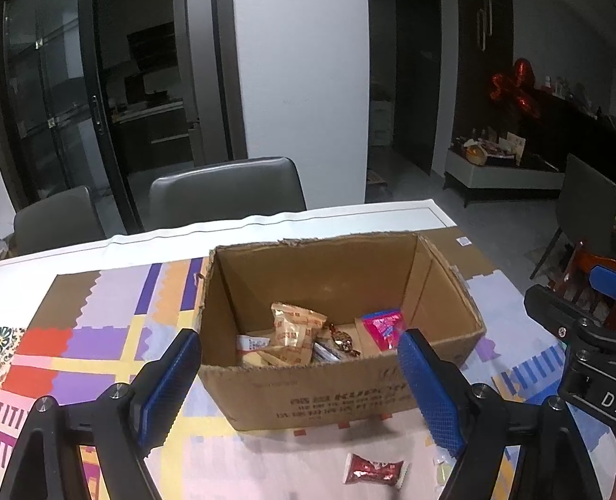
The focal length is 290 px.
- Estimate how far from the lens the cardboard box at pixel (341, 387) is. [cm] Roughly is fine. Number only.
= 21
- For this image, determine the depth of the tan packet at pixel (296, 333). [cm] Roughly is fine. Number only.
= 32
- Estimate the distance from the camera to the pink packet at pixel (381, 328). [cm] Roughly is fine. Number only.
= 35
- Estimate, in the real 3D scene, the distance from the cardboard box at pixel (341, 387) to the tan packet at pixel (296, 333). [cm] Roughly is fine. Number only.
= 12
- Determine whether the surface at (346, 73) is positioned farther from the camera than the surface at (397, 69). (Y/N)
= N
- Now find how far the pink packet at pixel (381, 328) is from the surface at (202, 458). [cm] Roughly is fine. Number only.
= 27
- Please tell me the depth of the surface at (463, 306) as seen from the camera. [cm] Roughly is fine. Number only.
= 23
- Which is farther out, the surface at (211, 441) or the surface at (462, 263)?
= surface at (462, 263)
